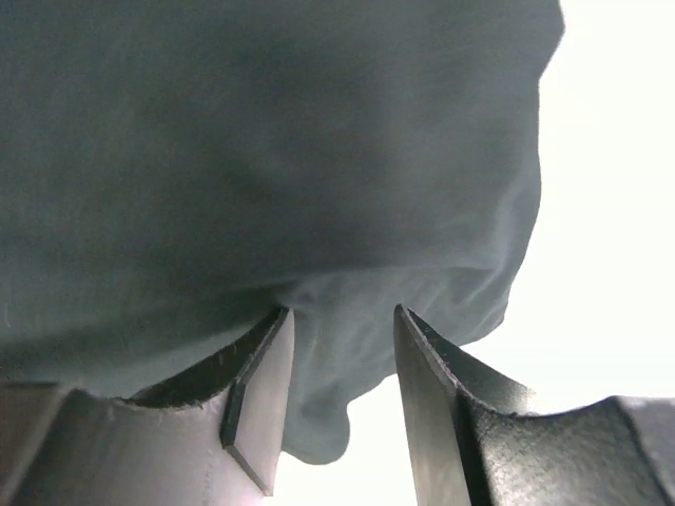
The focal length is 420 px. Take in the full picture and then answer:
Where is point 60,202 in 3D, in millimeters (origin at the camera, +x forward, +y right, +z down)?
(90, -62, -12)

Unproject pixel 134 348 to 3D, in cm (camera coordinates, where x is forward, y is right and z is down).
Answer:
(12.6, -6.5, 2.7)

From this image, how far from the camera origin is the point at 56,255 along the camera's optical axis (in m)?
0.10

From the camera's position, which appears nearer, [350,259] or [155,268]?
[155,268]

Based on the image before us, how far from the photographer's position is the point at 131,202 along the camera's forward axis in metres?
0.10

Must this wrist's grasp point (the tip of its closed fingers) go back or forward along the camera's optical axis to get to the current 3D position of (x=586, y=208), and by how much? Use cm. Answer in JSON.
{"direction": "forward", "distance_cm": 7.8}

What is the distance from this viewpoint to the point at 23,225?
0.09 m

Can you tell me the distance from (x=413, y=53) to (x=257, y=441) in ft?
0.34

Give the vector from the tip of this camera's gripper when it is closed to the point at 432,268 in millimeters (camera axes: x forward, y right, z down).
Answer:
(5, 34, -15)

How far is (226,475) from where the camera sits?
66 mm

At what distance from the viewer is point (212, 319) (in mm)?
132

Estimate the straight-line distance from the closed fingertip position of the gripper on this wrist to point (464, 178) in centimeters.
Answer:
6.5

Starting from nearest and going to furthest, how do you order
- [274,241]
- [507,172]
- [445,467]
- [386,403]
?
[445,467] → [274,241] → [507,172] → [386,403]

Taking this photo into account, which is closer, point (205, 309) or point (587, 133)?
point (205, 309)

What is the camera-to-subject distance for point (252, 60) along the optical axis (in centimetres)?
9.1

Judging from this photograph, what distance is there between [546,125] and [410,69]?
0.245ft

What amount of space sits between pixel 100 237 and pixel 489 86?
0.12 metres

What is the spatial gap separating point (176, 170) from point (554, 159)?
0.15 meters

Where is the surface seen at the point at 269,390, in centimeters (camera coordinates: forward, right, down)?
(9.2, -1.7, 2.9)

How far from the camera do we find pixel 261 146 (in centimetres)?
10.5

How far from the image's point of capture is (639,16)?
141mm

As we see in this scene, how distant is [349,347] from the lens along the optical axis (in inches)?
7.12

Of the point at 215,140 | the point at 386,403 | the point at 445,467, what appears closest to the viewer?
the point at 445,467

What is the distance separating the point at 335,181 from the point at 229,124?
3.7cm

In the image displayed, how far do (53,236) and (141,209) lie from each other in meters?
0.02

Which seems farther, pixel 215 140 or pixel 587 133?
pixel 587 133

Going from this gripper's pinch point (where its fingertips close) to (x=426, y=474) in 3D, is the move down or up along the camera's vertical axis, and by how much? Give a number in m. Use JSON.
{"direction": "down", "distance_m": 0.025}
